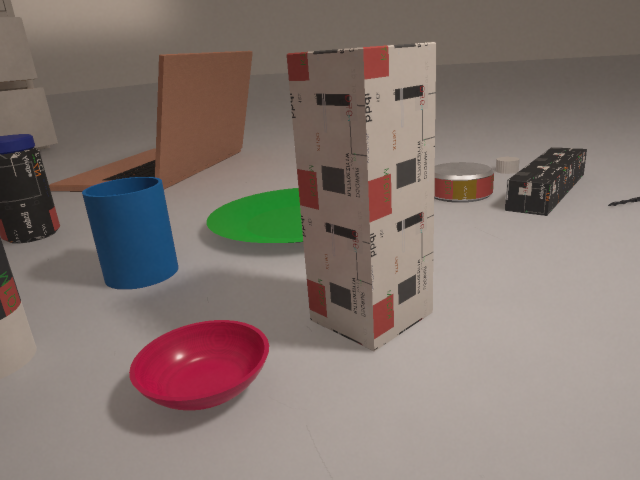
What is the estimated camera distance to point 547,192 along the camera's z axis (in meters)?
0.54

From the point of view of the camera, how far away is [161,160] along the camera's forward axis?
2.511 ft

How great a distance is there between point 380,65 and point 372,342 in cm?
17.5

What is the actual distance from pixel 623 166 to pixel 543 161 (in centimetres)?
18.8

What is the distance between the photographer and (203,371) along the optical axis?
316 mm

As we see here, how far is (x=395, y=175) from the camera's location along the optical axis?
0.30 metres

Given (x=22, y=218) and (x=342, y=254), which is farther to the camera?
(x=22, y=218)

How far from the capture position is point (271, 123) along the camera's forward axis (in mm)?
1488

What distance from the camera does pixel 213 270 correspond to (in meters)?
0.48

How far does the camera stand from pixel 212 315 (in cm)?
39.3

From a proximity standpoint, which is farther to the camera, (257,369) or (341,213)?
(341,213)

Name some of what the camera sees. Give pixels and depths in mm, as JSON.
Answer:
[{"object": "can", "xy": [463, 182], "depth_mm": 608}, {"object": "box", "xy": [366, 185], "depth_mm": 288}]

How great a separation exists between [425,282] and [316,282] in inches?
3.12

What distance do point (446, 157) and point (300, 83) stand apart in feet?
2.03

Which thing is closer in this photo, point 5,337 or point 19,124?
point 5,337

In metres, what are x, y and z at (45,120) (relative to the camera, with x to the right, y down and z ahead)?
(-0.696, -0.303, 1.236)

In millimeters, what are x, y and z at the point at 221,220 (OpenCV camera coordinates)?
(-117, -23, 580)

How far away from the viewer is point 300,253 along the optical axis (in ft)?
1.65
